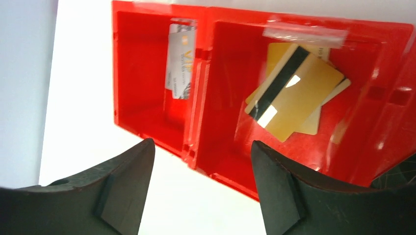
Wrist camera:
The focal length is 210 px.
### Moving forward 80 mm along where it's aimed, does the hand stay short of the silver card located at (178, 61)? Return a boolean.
True

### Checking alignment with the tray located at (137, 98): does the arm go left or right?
Left

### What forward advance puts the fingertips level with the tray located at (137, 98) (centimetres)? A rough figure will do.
~11 cm

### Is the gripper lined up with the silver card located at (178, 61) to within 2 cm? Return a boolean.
False

